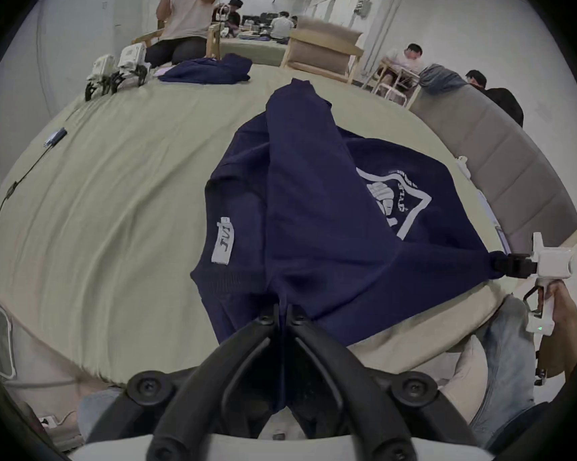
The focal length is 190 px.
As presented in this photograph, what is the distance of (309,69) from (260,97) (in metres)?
1.030

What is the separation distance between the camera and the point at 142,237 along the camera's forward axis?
179 mm

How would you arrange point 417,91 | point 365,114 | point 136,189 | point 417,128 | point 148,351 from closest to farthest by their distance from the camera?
point 148,351 < point 136,189 < point 365,114 < point 417,128 < point 417,91

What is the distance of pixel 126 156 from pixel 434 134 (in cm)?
124.3

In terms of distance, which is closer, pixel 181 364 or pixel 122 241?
pixel 181 364

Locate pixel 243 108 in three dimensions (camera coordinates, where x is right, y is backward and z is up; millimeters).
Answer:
(-100, -365, 276)

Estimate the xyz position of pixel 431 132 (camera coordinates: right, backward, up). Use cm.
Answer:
(76.4, -74.1, 51.8)

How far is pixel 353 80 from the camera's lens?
2684 millimetres

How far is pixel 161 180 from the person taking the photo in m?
0.223

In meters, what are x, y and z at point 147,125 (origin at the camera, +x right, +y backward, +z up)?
(-0.288, -0.283, 0.218)

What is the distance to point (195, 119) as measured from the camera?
313mm

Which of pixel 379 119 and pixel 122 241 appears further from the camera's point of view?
pixel 379 119

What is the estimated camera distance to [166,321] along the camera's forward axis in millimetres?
145

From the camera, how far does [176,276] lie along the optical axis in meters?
0.169

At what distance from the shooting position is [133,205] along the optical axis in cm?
19.5

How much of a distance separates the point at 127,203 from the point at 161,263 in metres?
0.110

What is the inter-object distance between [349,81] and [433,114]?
67.9 cm

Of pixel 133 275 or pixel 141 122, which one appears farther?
pixel 141 122

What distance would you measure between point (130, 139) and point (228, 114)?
20.7cm

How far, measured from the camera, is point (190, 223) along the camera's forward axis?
0.202 metres

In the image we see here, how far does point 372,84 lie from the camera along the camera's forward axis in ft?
7.601

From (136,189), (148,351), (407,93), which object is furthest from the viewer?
(407,93)

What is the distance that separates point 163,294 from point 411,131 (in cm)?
88.7
